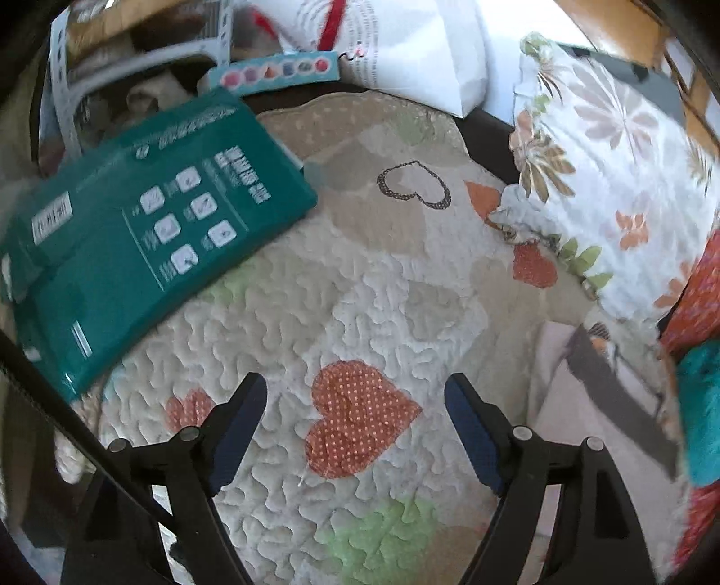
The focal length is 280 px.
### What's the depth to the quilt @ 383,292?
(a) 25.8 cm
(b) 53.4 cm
a

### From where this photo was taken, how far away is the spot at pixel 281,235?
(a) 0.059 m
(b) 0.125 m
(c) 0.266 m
c

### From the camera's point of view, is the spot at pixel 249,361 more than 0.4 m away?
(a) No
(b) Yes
a

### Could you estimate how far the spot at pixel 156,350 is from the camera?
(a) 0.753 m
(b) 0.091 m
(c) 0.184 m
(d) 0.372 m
c

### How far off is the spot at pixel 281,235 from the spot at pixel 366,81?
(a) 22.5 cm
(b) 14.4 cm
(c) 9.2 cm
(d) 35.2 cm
d

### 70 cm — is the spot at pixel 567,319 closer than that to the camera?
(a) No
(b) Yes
b

